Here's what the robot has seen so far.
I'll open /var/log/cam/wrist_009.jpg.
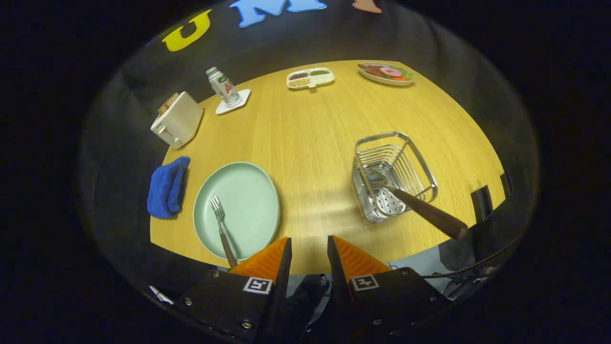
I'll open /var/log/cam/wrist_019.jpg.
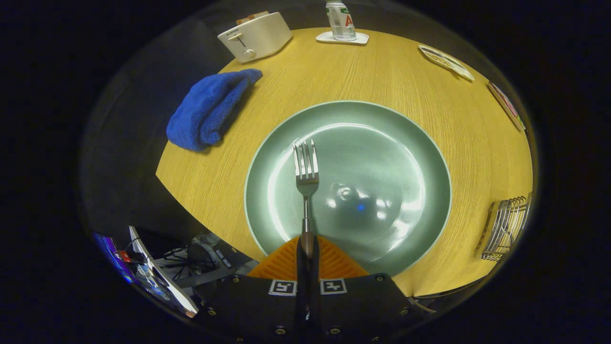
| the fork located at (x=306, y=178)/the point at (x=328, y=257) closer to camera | point at (x=328, y=257) |
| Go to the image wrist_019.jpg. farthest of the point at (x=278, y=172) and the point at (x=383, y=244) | point at (x=278, y=172) |
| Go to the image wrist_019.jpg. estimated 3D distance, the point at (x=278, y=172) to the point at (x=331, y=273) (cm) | 13.4 |
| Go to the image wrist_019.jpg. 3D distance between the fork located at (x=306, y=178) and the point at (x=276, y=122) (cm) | 11.4 |
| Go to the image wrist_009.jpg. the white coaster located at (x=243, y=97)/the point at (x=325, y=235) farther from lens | white coaster located at (x=243, y=97) |
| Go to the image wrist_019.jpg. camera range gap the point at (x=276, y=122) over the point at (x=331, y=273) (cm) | 13.4 |
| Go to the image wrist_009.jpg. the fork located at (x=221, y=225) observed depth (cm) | 26.3 |
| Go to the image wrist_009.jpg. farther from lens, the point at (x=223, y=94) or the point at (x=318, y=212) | point at (x=223, y=94) |
